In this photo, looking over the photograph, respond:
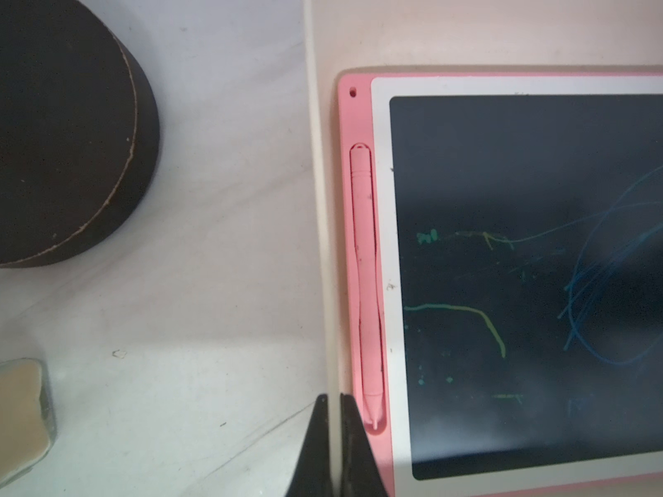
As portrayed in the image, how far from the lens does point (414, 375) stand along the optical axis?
119 millimetres

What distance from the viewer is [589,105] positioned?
13.4cm

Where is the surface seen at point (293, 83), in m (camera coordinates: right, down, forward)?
(-0.019, -0.079, 0.143)

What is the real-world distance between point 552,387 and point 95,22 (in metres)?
0.248

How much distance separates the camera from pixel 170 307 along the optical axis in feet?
0.434

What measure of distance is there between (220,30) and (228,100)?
0.113 feet

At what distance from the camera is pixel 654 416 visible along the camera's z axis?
0.130 meters

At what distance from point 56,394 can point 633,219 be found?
279 mm

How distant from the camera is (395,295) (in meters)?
0.121

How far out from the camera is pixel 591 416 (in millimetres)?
127

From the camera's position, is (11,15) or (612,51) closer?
(11,15)

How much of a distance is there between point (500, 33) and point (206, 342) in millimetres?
198

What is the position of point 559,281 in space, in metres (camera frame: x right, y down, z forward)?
(0.104, 0.014, 0.128)

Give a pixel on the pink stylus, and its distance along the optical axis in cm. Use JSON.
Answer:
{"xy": [368, 280], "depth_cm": 12.0}

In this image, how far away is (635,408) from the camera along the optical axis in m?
0.129

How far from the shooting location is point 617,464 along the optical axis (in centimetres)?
12.7

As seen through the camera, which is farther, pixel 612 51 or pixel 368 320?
pixel 612 51
